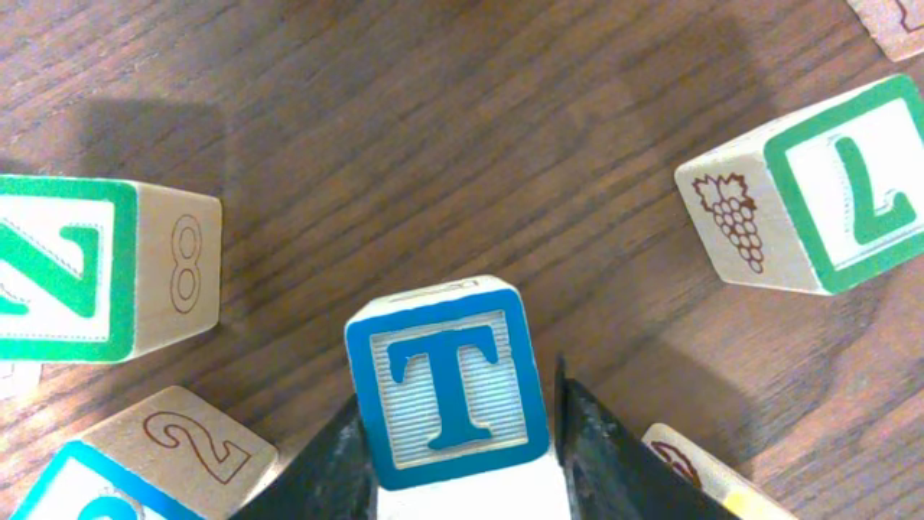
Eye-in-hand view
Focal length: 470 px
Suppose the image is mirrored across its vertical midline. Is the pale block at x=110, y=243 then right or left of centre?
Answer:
right
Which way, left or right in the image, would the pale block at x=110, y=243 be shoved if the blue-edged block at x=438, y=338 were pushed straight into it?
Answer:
left
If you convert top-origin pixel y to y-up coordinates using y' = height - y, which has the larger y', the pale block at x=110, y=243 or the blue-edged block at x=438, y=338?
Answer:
the pale block
